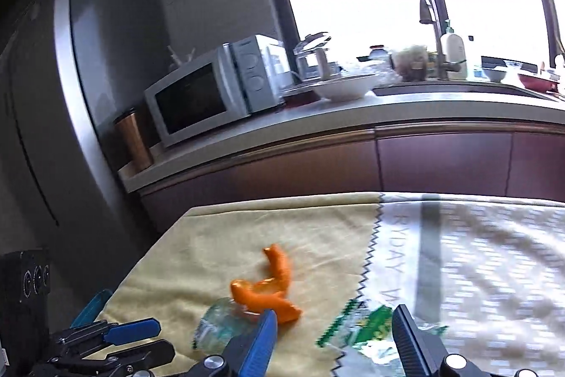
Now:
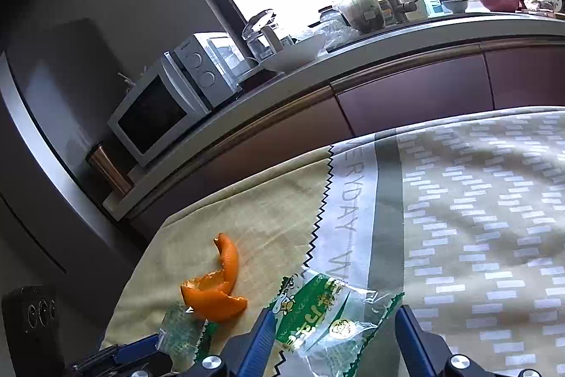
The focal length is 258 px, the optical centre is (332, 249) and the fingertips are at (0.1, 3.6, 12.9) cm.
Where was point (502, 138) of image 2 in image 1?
[519, 224]
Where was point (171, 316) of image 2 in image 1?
[217, 311]
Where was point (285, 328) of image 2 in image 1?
[359, 339]
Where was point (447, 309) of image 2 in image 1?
[470, 342]
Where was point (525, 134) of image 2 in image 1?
[536, 223]
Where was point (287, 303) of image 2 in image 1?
[362, 320]
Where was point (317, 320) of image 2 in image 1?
[384, 337]
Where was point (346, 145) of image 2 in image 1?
[396, 197]
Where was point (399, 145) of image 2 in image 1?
[441, 210]
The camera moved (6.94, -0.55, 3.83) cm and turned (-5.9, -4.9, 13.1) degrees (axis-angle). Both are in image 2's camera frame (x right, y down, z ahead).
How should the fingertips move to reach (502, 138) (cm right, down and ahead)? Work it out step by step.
In image 1: (519, 224)
Lens distortion: too large to triangulate
Depth ≈ 17.4 cm
Right of the camera ≈ 14.7 cm
Down from the camera ≈ -9.7 cm
From the fingertips = (right, down, depth) - fingertips = (14.7, -9.7, 17.4) - (0.1, 3.6, 12.9) = (14.6, -13.3, 4.5) cm
Would the fingertips close on that exact spot? no
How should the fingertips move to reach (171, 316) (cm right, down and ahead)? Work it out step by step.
In image 1: (217, 311)
Lens distortion: too large to triangulate
Depth ≈ 18.5 cm
Right of the camera ≈ -13.9 cm
Down from the camera ≈ 5.7 cm
From the fingertips = (right, down, depth) - fingertips = (-13.9, 5.7, 18.5) - (0.1, 3.6, 12.9) = (-14.0, 2.1, 5.6) cm
Would the fingertips close on that exact spot? no
